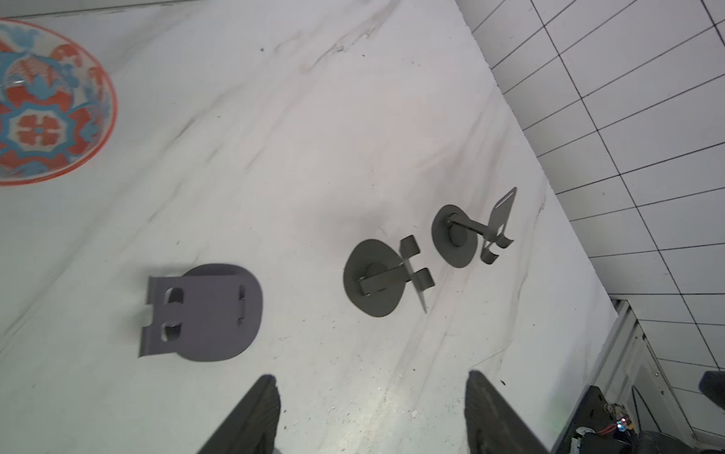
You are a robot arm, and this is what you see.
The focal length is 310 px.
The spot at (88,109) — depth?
roughly 9.8 inches
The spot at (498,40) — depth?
roughly 22.9 inches
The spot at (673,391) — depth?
roughly 24.6 inches
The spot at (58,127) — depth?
roughly 9.7 inches
